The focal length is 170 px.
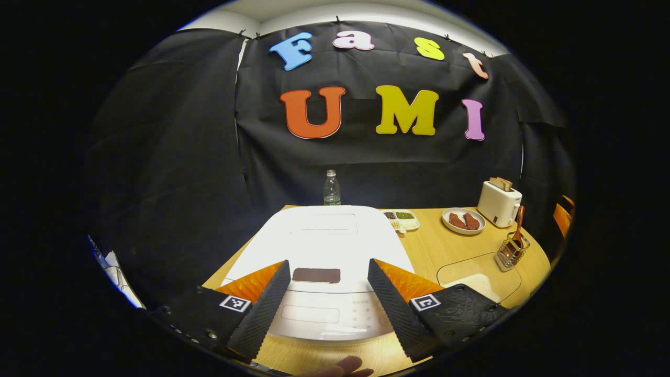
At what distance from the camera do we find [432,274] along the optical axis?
0.303m

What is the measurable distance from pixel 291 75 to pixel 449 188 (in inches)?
41.56

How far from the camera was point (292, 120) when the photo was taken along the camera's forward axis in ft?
2.303

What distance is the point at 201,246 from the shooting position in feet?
1.780

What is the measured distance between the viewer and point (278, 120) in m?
0.703

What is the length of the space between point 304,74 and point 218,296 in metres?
0.899

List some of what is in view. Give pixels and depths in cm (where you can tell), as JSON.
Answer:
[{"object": "cooker", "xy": [324, 235]}, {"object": "dark panel", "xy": [316, 275]}, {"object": "bench", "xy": [439, 246], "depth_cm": 40.3}]

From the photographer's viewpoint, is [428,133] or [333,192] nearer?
[333,192]

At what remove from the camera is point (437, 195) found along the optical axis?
78.3 centimetres

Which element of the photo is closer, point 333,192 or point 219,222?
point 333,192

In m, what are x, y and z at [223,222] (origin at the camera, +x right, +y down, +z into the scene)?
(-0.547, 0.177, 0.668)

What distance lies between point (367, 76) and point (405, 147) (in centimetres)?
43.8

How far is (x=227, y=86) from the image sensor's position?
1.783 feet

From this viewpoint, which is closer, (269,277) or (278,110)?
(269,277)

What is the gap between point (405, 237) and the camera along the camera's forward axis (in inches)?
18.43

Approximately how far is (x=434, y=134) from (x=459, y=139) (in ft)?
0.544

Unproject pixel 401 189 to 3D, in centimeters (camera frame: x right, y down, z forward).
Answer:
(33.1, -0.9, 79.7)

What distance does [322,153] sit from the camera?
755 mm
